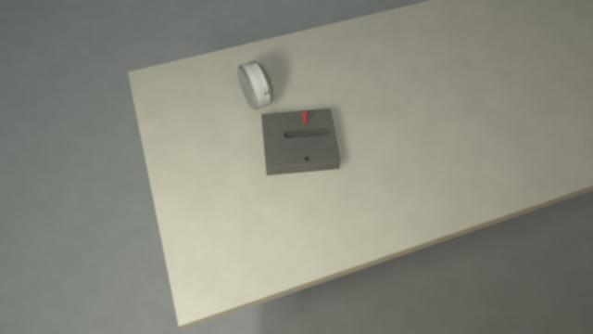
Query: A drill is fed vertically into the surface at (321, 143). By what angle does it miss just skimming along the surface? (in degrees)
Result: 90 deg
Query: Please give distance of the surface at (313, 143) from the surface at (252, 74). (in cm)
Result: 16.0 centimetres
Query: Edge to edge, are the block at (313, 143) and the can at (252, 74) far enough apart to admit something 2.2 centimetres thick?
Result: no
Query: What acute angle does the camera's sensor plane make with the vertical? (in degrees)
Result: 59 deg
